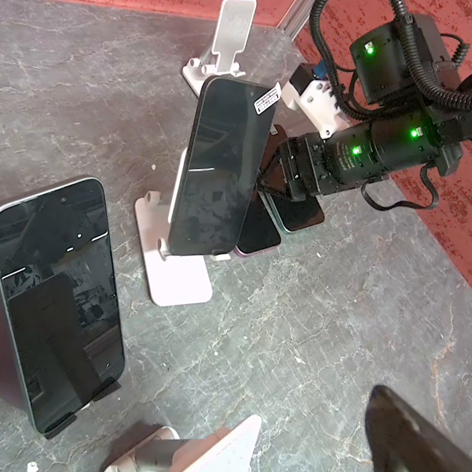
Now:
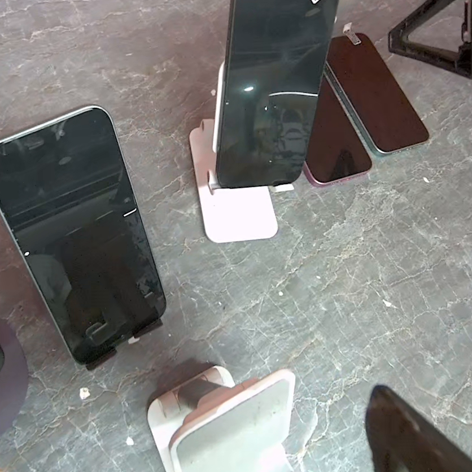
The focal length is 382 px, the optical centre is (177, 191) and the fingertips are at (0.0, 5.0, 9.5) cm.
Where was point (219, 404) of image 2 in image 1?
[206, 450]
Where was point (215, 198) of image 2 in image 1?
[164, 264]
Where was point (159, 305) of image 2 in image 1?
[119, 366]
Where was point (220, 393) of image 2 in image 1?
[196, 443]
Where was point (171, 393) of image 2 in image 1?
[127, 457]
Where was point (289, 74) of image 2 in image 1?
[233, 163]
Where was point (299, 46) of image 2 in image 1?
[243, 143]
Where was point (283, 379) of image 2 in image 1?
[255, 423]
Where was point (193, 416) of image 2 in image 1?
[182, 466]
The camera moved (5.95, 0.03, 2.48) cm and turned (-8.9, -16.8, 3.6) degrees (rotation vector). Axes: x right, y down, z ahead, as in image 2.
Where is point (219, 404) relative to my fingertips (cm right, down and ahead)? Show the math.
Match in image 1: (206, 450)
Lens distortion: small
Corrected for the turn = (206, 450) rotated by (8.9, 16.8, -3.6) degrees = (331, 380)
Shift in x = 331 - 219 = 112 px
Pixels from centre = 331 - 177 = 154 px
Depth = (focal length * move right - pixels from centre * move ahead) / shift = (382 * 5.95 - 154 * 2.48) / 112 = (2272.9 - 381.92) / 112 = 1890.98 / 112 = 16.9 cm
Right of the camera: about 1.9 cm
Down from the camera: about 8.9 cm
From the fingertips = (right, down, depth) - fingertips = (1.9, 8.9, 16.9) - (0.0, 5.0, 9.5) = (1.9, 3.9, 7.4) cm
Would closing now pinch that exact spot? no
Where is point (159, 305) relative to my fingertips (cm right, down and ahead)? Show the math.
Match in image 1: (119, 366)
Lens distortion: small
Corrected for the turn = (119, 366) rotated by (8.9, 16.8, -3.6) degrees = (241, 298)
Shift in x = 241 - 159 = 82 px
Pixels from centre = 241 - 177 = 64 px
Depth = (focal length * move right - pixels from centre * move ahead) / shift = (382 * 5.95 - 64 * 2.48) / 82 = (2272.9 - 158.72) / 82 = 2114.18 / 82 = 25.8 cm
Right of the camera: about -1.2 cm
Down from the camera: about 7.2 cm
From the fingertips = (right, down, depth) - fingertips = (-1.2, 7.2, 25.8) - (0.0, 5.0, 9.5) = (-1.2, 2.2, 16.3) cm
Would closing now pinch that exact spot? no
